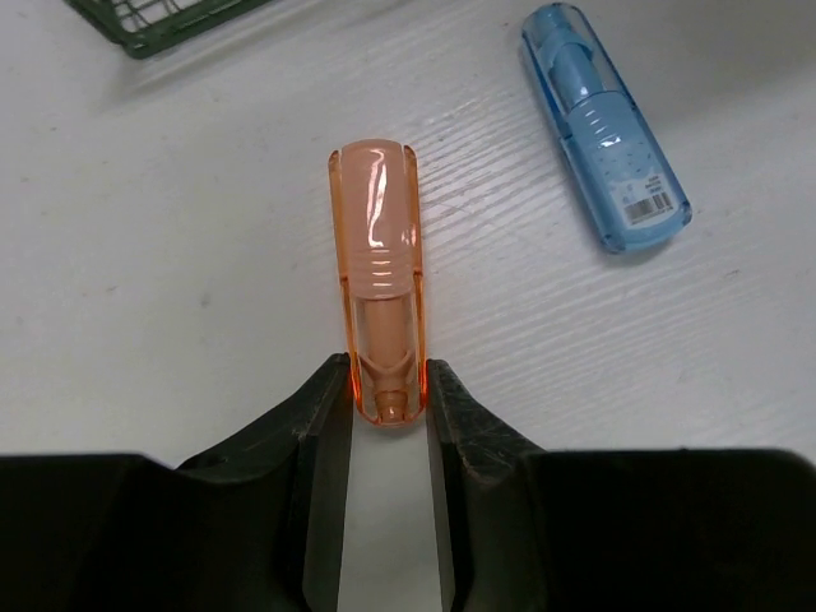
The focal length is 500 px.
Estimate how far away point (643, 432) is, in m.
0.154
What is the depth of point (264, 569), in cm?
6.3
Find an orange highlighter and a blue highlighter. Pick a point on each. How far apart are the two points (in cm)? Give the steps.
Orange highlighter: pixel (372, 172), depth ~ 14.3 cm
Blue highlighter: pixel (635, 200), depth ~ 14.7 cm
Offset in the image plane ~ 7.8 cm
Depth offset = 14.7 - 14.3 = 0.4 cm
Straight-line distance = sqrt(offset in the image plane**2 + depth offset**2) = sqrt(7.8**2 + 0.4**2) = 7.8 cm
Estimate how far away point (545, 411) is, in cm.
15.7
